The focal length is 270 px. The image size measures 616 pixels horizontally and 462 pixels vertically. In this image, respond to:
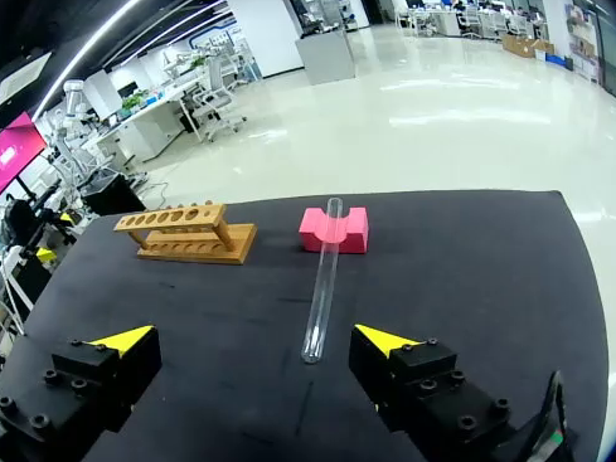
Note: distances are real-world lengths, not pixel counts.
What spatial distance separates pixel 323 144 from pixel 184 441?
7.297 feet

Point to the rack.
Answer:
(185, 232)

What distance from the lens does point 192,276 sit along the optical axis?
14.42 inches

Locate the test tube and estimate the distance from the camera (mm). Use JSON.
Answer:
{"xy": [323, 281], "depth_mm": 299}

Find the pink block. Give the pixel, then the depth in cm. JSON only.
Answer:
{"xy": [354, 232], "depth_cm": 30.3}

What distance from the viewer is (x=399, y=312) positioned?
0.847 feet

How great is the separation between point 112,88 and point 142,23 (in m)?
1.834

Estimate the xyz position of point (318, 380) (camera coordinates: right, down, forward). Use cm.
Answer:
(1.5, 14.4, 22.9)

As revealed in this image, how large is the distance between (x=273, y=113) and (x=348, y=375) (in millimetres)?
3240

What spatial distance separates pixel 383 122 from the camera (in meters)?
2.201

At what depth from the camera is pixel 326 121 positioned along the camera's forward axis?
8.165 feet

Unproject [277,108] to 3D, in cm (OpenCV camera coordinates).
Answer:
(-33.6, -155.0, 311.4)

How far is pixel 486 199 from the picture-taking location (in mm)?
327

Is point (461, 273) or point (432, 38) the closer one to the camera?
point (461, 273)

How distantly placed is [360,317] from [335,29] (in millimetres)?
3950

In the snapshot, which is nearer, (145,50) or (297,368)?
(297,368)

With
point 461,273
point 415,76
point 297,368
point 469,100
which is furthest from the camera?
point 415,76

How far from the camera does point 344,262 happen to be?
0.321 metres

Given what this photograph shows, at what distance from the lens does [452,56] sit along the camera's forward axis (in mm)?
3237

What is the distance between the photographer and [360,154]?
1.953m
